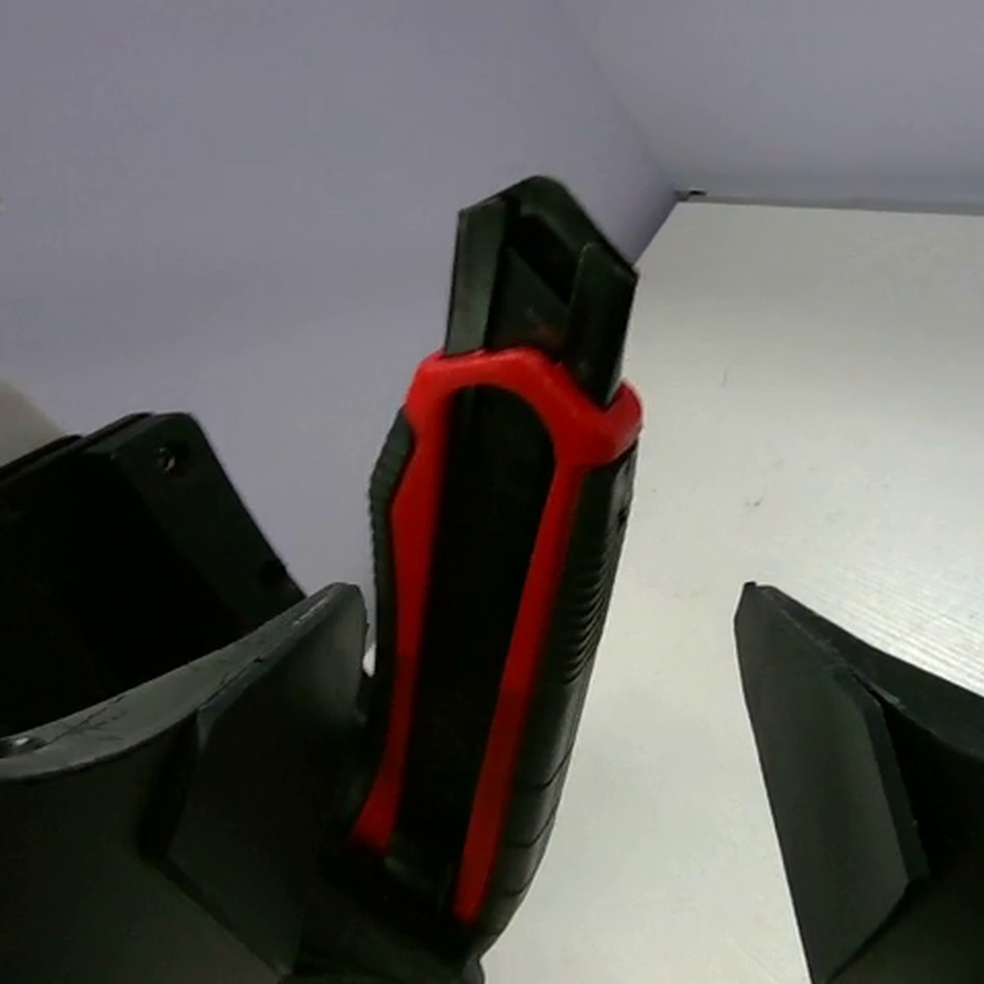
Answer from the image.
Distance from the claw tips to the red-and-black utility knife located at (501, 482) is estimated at 4.6 centimeters.
